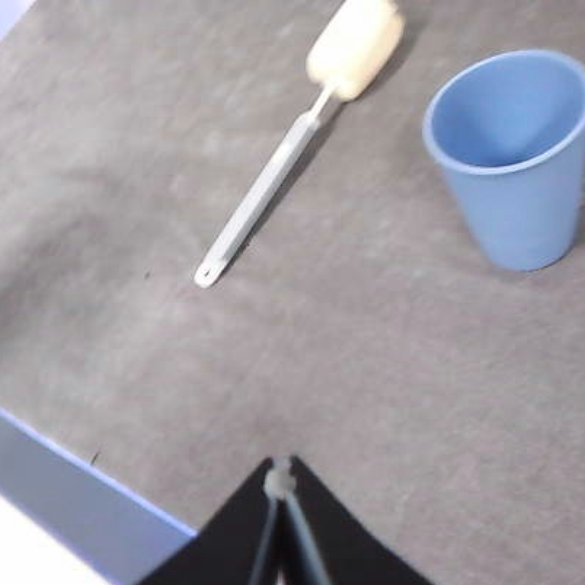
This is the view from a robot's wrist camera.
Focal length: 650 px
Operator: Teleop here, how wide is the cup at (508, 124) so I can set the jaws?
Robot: Looks like 3.1 inches.
